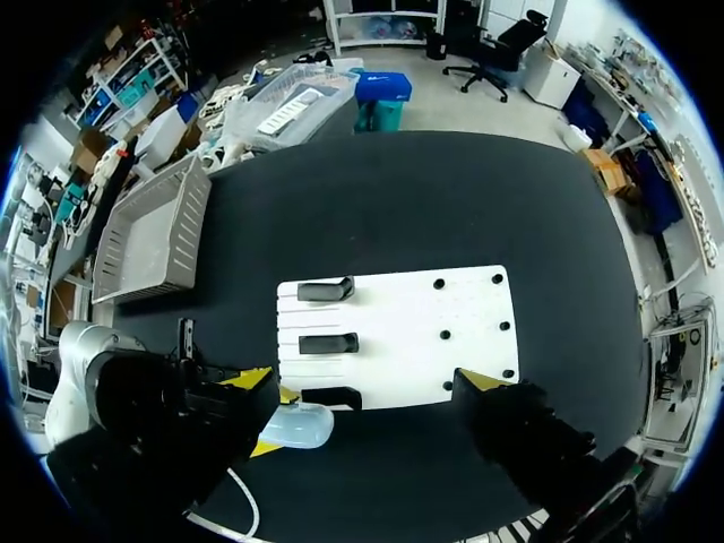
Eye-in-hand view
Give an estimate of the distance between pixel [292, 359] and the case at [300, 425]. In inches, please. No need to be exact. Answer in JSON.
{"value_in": 6}
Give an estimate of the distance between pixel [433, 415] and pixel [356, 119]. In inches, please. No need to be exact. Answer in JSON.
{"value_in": 34}
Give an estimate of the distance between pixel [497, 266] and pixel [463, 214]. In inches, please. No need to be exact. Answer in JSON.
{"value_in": 4}
